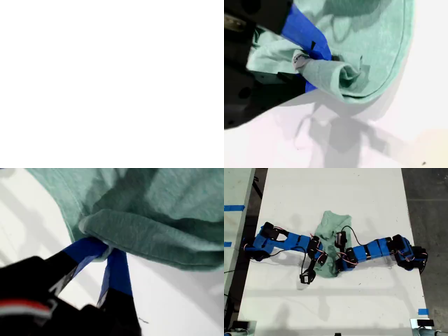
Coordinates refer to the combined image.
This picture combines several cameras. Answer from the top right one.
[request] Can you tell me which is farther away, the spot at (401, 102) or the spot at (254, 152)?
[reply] I think the spot at (254, 152).
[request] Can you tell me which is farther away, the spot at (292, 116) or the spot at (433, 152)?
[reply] I think the spot at (292, 116).
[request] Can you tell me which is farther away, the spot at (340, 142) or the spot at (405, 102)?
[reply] I think the spot at (340, 142).
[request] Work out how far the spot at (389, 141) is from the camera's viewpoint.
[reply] It's roughly 0.115 m from the lens.
